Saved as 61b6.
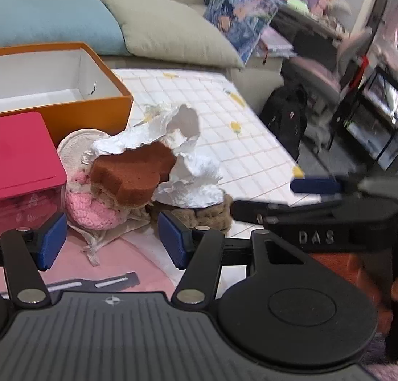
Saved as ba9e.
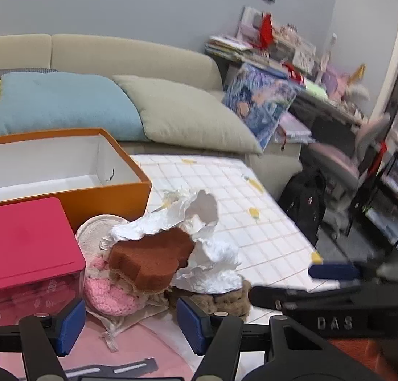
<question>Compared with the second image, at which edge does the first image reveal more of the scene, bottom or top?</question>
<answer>bottom</answer>
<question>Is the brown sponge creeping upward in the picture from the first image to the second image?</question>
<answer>no</answer>
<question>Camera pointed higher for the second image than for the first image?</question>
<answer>yes</answer>
